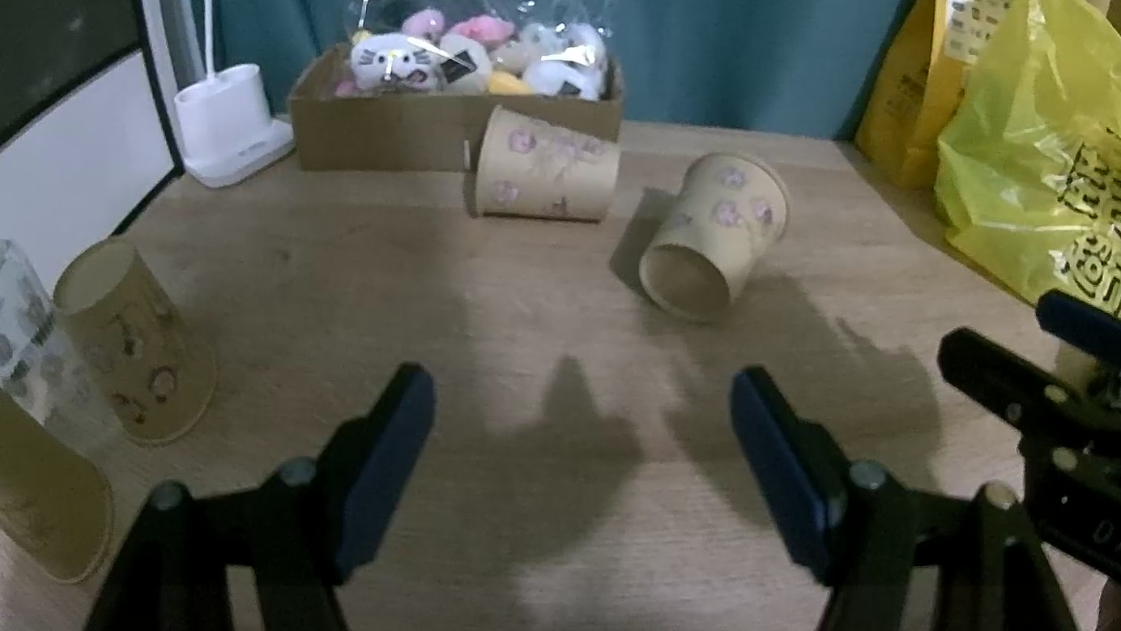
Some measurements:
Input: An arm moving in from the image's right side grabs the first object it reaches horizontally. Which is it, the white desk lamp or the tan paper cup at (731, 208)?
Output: the tan paper cup
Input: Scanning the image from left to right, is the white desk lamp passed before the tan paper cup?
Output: yes
